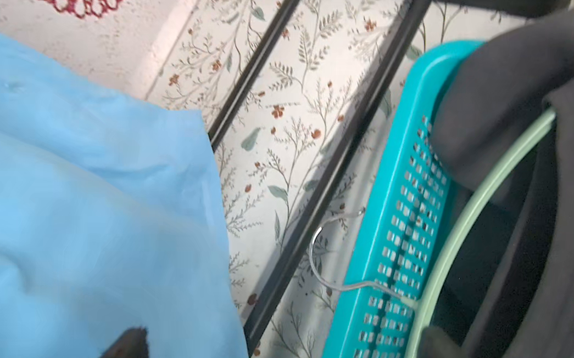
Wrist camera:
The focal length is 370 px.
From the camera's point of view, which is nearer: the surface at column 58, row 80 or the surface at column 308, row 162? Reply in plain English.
The surface at column 58, row 80, by the look of it.
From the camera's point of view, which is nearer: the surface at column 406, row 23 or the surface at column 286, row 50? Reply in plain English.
The surface at column 406, row 23, by the look of it.
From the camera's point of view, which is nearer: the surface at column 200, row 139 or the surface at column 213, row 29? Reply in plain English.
The surface at column 200, row 139, by the look of it.
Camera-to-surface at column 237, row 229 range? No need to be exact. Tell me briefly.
About 410 mm from the camera.
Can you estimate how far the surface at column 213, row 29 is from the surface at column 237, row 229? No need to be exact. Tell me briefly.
Straight line: 286 mm.
